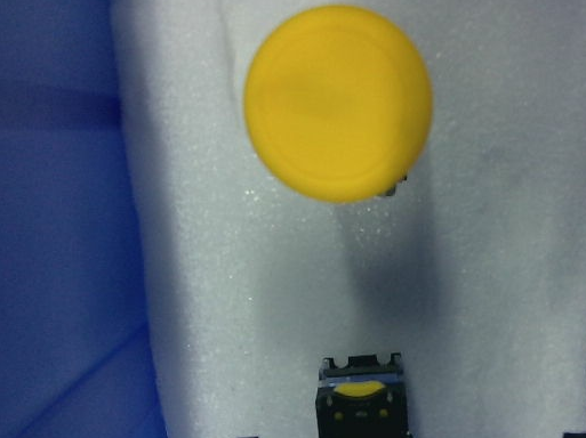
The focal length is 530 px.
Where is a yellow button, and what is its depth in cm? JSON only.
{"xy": [338, 89], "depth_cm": 10.5}
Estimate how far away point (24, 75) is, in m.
0.14
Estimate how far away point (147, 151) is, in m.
0.18
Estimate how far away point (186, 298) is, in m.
0.19
